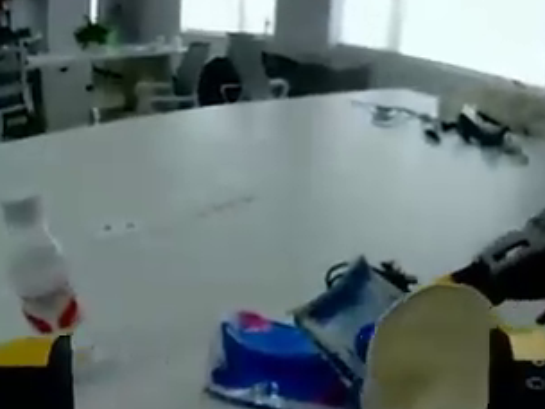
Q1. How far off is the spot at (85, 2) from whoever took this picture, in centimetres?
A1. 440

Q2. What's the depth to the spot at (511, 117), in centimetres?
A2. 138

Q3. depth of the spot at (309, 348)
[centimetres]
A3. 33

